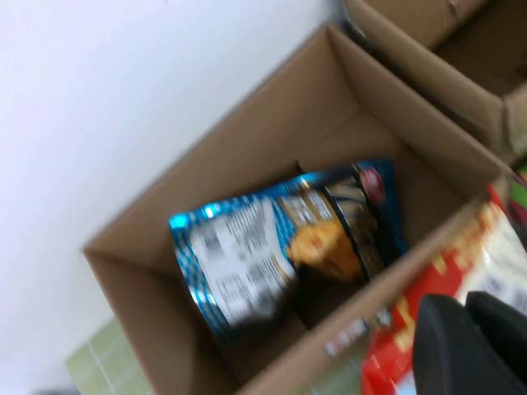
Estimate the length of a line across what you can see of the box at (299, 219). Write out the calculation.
Real size ≈ 30.4 cm
Opposite edges: (141, 365), (426, 103)
Apparent size = sqrt((426 - 141)^2 + (365 - 103)^2) = 387 px
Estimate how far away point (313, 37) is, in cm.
45.8
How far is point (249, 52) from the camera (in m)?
0.429
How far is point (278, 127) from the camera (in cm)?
51.8
